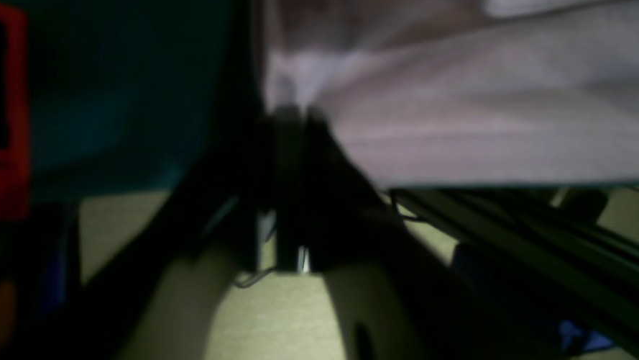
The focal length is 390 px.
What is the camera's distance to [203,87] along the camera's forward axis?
0.355ft

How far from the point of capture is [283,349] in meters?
1.140

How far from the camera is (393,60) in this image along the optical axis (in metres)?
0.124

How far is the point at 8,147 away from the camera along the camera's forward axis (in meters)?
0.092

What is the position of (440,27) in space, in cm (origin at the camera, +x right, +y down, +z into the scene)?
(3.7, -4.7, 12.4)

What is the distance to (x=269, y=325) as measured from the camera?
1.102 metres

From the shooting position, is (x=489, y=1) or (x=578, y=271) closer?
(x=489, y=1)

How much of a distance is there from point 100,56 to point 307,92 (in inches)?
2.27

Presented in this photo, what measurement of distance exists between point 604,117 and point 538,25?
5.5cm

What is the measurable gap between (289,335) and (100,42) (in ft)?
3.742

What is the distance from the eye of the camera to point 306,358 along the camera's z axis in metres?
1.175

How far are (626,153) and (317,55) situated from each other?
14.6cm

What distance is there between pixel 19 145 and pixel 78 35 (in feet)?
0.107

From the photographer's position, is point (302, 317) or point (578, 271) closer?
point (578, 271)

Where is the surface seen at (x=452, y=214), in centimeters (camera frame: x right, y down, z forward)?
(15.0, 4.0, 46.4)

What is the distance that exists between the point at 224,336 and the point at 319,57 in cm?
110.0

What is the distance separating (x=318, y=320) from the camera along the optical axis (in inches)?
45.05

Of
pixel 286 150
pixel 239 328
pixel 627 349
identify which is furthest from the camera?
pixel 239 328

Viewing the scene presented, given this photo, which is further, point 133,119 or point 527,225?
point 527,225

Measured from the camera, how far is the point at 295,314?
43.85 inches

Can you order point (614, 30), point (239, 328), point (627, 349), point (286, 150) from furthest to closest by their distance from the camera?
point (239, 328)
point (627, 349)
point (614, 30)
point (286, 150)

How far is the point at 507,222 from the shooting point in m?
0.397

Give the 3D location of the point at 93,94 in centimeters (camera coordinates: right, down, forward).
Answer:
(-6.1, -2.3, 10.0)
